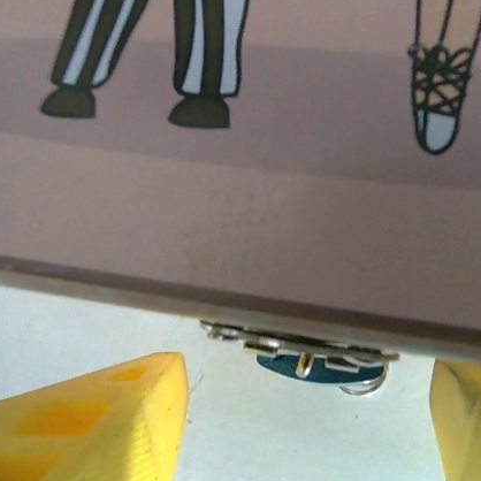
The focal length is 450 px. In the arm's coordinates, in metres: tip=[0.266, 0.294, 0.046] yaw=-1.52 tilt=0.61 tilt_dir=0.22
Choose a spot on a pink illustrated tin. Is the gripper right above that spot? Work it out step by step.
Pink illustrated tin: at (306, 238)
Spot straight below the gripper: (311, 374)
Gap right in the image ≈ 0.005 m
Gap up in the image ≈ 0.025 m
Image right, in the arm's axes = (cos(yaw), sin(yaw)) = (cos(-1.52), sin(-1.52)) = (0.051, -0.999)
Image up, in the arm's axes = (-sin(yaw), cos(yaw)) = (0.999, 0.051)
Move = gap right · image right + gap up · image up = 0.005 · (0.051, -0.999) + 0.025 · (0.999, 0.051) = (0.025, -0.004) m
Goal = tip + move = (0.266, 0.294) + (0.025, -0.004) = (0.291, 0.290) m
Length of the move = √(0.025² + (-0.004)²) = 0.025 m
Lined up (within 0.02 m)? 0.025 ≥ 0.02, so no
